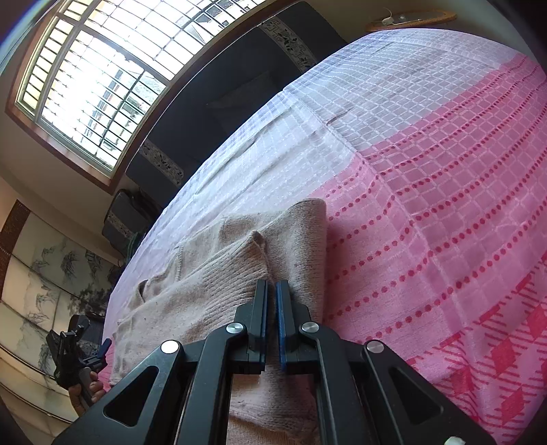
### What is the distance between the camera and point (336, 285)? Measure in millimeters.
I'd estimate 114 millimeters.

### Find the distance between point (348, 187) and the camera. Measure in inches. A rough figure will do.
It's about 6 inches away.

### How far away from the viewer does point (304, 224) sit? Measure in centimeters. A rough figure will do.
Roughly 13 centimeters.

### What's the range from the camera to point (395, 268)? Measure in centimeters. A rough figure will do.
Its depth is about 9 centimeters.

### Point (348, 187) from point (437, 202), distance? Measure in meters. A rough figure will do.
Best guess: 0.07 meters.

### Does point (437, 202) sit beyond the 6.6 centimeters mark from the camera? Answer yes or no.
yes

